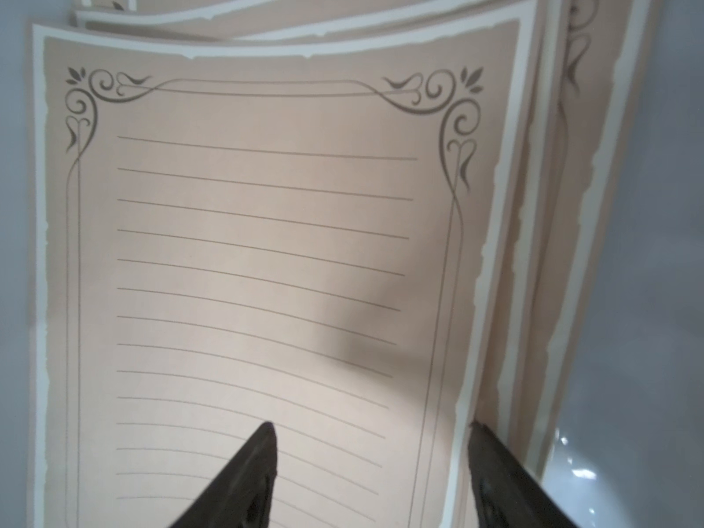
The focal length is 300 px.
Of the point at 89,290 and the point at 682,37, which has the smaller depth? -> the point at 682,37
ok so the point at 294,373 and the point at 697,328, which one is further away from the camera in this shot -> the point at 294,373
Estimate depth: the point at 196,429. -> 0.142 m
Say the depth of the point at 276,343. -> 0.125 m
The point at 328,104 — depth? -> 0.104 m
In the actual world, the point at 276,343 is how far from the point at 697,328? -> 0.131 m
